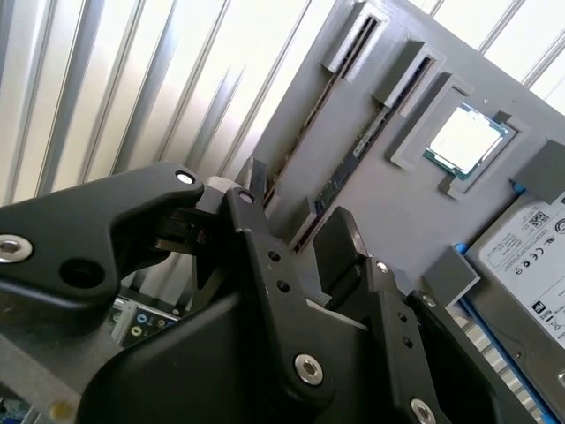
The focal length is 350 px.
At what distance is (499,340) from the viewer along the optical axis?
0.209m

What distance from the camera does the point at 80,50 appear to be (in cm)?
19.5

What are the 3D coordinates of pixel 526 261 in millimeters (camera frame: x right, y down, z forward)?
(150, 31, 212)

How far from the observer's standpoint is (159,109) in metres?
0.211

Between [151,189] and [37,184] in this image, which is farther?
[37,184]

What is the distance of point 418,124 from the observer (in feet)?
0.671

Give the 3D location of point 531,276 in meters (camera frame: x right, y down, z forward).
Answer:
(0.149, 0.039, 0.207)

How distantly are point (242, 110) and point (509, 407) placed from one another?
0.611 feet

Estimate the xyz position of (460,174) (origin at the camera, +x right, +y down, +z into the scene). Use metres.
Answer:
(0.114, -0.023, 0.221)

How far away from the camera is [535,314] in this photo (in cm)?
19.6

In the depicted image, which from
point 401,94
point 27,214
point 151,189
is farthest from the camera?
point 401,94

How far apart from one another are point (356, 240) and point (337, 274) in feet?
0.053

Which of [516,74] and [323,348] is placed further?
[516,74]

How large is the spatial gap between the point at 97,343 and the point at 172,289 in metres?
0.227

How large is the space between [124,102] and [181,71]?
4.0cm

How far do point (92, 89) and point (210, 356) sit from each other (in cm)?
19.9

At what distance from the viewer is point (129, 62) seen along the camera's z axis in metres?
0.199

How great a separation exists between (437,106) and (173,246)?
0.560ft

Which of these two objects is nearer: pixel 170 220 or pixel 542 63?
pixel 170 220

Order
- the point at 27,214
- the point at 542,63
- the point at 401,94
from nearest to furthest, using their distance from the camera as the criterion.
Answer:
the point at 27,214 → the point at 401,94 → the point at 542,63

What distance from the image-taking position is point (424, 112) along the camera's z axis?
0.201 m

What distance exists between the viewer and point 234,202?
11.2 cm

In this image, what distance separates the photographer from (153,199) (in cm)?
9.0
